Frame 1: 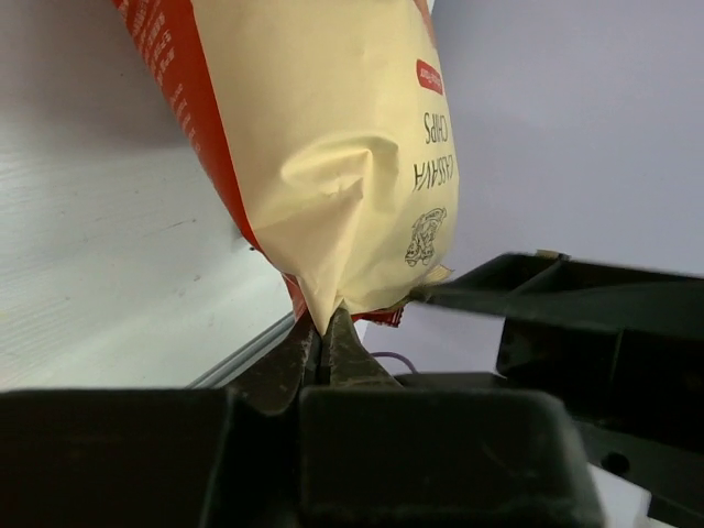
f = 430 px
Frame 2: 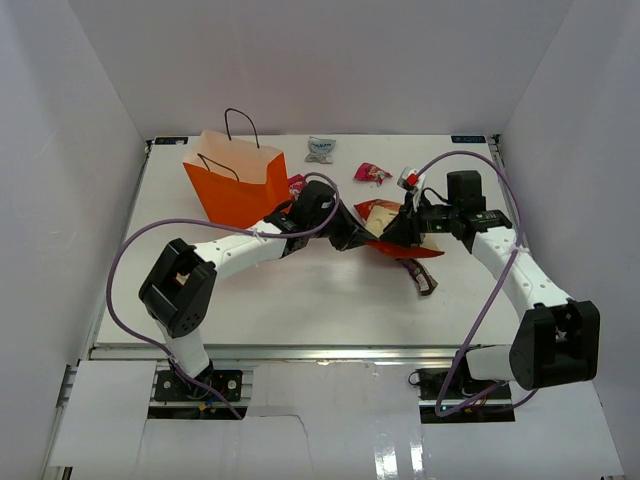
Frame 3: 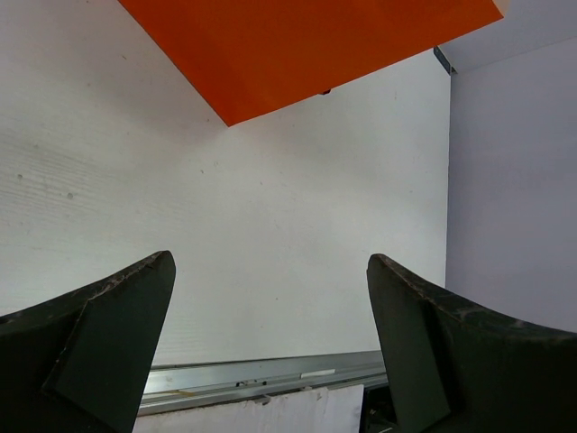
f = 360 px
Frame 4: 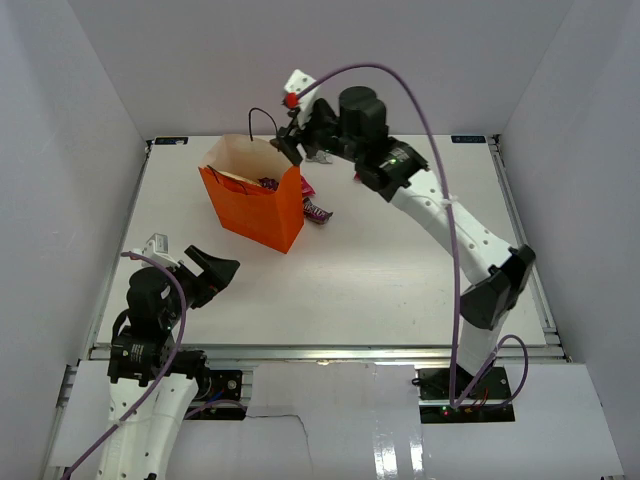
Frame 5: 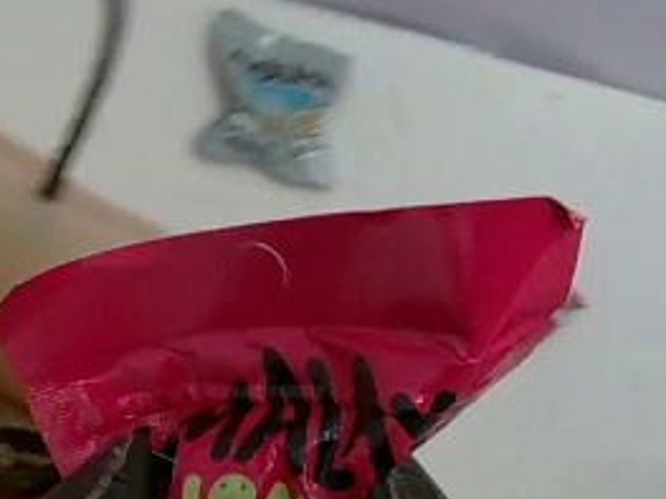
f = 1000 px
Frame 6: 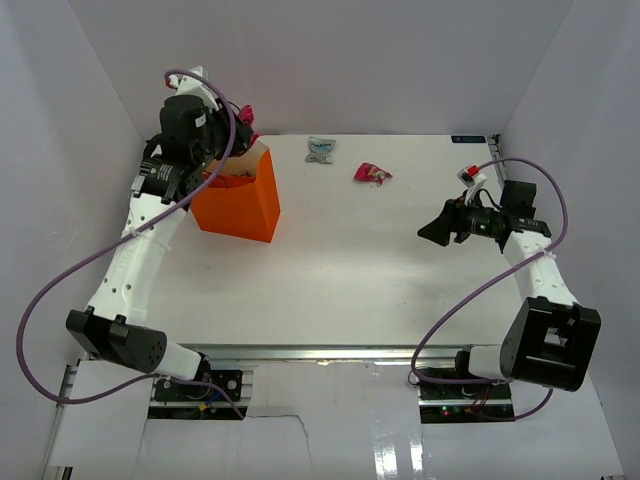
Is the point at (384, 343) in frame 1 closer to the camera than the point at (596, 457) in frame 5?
nope
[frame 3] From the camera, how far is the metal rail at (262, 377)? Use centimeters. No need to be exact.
~41 cm
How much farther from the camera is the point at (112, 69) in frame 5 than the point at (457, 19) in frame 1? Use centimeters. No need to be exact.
8 cm
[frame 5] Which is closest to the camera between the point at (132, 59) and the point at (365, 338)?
the point at (365, 338)
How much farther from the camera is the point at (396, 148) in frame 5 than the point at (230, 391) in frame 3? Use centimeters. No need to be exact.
28 cm
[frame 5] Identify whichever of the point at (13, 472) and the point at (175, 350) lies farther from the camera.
the point at (13, 472)
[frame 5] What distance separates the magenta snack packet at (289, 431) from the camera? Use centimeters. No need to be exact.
~13 cm
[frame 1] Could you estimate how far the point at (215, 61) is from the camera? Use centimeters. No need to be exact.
~12 cm
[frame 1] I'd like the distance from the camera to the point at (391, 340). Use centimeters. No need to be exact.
~76 cm
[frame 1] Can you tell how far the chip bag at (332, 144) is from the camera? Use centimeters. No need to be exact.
~13 cm
